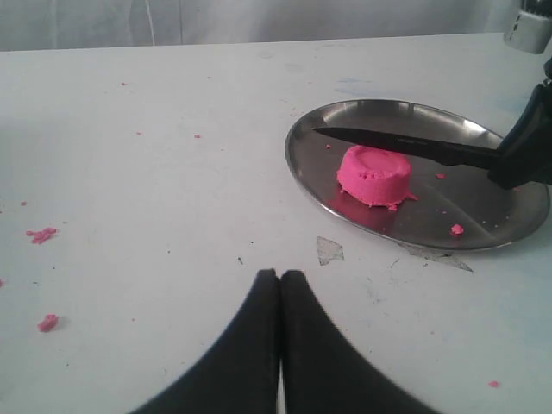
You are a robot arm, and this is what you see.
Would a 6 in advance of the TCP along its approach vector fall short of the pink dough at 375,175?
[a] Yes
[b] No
a
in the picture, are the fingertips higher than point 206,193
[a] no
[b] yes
a
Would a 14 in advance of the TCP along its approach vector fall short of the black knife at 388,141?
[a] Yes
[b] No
b
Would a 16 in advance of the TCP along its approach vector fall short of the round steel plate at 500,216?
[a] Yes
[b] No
b
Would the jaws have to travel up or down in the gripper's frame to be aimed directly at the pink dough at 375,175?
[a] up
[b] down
b
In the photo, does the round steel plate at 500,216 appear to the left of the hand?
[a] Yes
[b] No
b
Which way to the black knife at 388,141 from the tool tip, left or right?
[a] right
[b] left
a
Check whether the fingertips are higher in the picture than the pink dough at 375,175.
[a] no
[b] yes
a
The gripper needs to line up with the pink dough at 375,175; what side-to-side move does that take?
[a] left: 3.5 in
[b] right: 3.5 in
b
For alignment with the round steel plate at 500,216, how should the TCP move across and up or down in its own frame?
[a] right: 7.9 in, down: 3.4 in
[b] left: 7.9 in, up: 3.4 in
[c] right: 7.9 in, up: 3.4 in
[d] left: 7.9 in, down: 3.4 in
a
